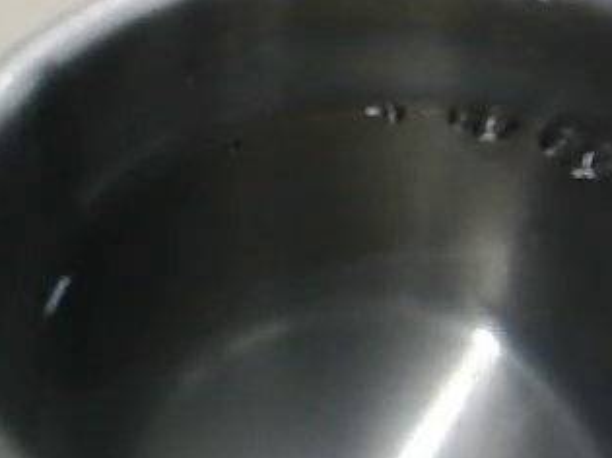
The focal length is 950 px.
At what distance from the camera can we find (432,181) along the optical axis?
132mm

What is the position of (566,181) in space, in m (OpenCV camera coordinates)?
(0.034, -0.006, 0.123)

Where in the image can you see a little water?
(418, 435)

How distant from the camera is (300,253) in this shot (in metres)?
0.137

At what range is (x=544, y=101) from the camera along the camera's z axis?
0.120 m

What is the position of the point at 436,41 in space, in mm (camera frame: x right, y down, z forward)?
(17, -24, 121)

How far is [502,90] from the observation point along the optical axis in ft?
0.400

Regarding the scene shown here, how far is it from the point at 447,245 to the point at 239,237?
1.15 inches

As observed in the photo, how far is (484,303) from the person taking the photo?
13.5 cm

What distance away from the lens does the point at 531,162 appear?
0.125 metres

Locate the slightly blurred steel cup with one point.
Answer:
(166, 220)

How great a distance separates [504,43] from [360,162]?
2.6cm

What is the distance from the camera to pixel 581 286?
4.91 inches

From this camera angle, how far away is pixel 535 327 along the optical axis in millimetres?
131
